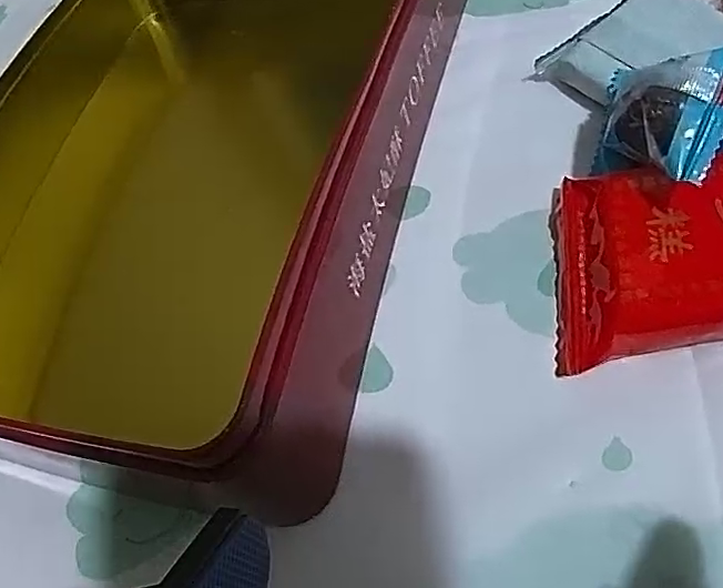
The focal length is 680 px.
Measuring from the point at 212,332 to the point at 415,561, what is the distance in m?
0.097

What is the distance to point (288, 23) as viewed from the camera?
0.966 feet

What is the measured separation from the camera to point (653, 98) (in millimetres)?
165

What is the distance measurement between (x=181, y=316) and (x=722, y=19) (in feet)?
0.680

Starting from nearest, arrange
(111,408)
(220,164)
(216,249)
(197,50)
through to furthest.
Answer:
1. (111,408)
2. (216,249)
3. (220,164)
4. (197,50)

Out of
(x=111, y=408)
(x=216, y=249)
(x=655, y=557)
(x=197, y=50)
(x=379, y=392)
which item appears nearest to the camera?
(x=655, y=557)

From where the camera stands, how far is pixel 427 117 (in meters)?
0.234

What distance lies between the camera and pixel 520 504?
157mm

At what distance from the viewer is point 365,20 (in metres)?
0.281

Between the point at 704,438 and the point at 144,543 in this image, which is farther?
the point at 144,543

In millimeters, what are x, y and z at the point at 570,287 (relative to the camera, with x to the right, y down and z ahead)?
(57, -2, 180)

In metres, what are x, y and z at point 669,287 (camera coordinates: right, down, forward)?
(0.077, -0.002, 0.159)

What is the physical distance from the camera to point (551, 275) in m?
0.189

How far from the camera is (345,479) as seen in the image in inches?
6.86

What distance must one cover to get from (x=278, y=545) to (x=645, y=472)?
9.6 cm

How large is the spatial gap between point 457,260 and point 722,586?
11.7 centimetres

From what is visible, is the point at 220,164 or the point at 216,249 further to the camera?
the point at 220,164

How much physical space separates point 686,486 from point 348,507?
85 mm

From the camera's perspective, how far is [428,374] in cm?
18.4

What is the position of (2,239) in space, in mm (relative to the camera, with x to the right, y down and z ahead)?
(-154, -24, 261)

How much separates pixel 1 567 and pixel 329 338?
142 mm

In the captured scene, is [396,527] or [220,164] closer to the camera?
[396,527]

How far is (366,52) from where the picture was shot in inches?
10.54
